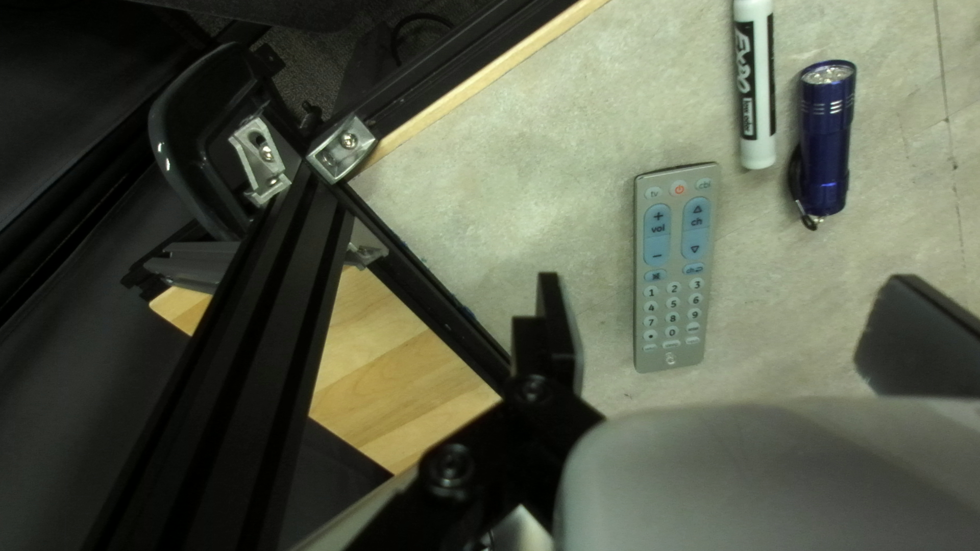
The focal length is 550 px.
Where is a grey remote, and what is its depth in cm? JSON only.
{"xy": [675, 271], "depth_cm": 33.7}
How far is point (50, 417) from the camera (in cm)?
52.2
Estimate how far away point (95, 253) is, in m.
0.69
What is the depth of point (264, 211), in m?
0.25
